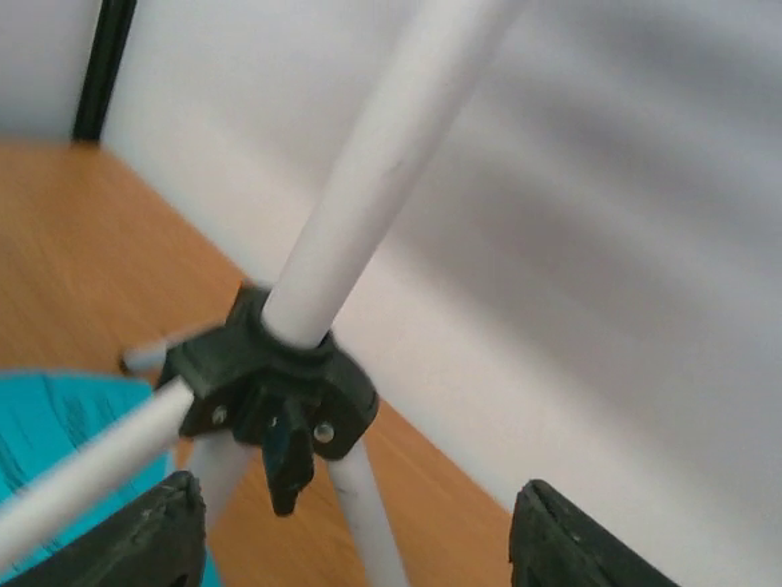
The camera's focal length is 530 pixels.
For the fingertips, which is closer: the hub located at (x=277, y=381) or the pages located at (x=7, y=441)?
hub
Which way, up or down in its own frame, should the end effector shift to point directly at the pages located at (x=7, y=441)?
down
